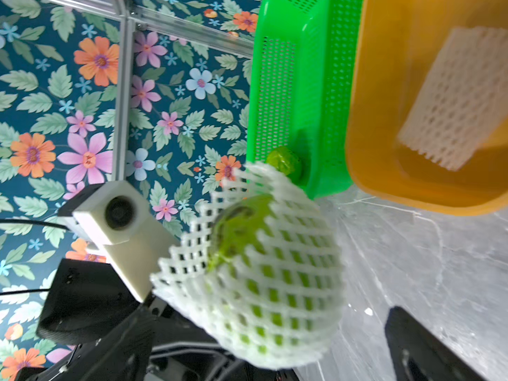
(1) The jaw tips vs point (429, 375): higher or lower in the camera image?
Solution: Higher
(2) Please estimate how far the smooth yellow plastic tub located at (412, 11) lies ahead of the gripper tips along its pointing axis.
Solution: Approx. 25.2 centimetres
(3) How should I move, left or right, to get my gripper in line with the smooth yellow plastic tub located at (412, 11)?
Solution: Right
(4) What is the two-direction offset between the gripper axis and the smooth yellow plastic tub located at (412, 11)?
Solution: Right 16.2 centimetres, then up 13.2 centimetres
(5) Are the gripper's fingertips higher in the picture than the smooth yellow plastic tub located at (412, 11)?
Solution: No
